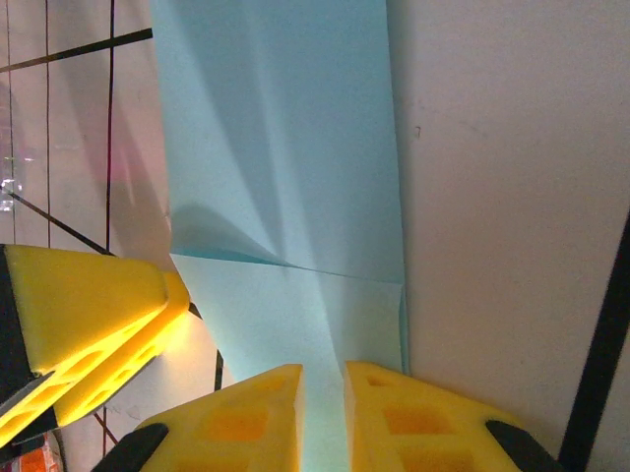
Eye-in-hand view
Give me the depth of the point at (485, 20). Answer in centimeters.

Looks like 7.0cm.

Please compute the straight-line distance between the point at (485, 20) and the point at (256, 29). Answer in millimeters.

66mm or so.

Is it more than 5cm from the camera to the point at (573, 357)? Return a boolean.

true

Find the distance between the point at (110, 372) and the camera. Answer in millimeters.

135mm.

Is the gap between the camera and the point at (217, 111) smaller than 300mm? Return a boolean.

true

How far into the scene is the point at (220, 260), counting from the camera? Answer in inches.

Roughly 5.0in from the viewpoint.

